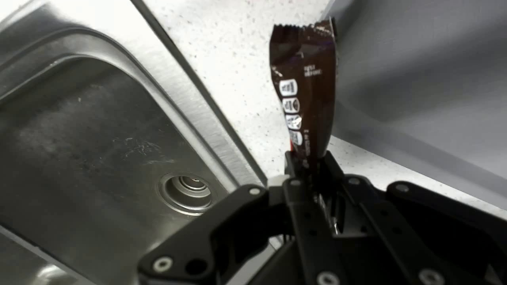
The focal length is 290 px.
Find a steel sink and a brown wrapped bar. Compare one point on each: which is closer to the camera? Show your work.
Steel sink: pixel (99, 130), depth: about 42.8 cm
Brown wrapped bar: pixel (305, 90), depth: about 12.6 cm
Comparison: 12.6 < 42.8
Closer: brown wrapped bar
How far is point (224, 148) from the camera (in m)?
0.264
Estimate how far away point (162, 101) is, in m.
0.241
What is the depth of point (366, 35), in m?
0.186
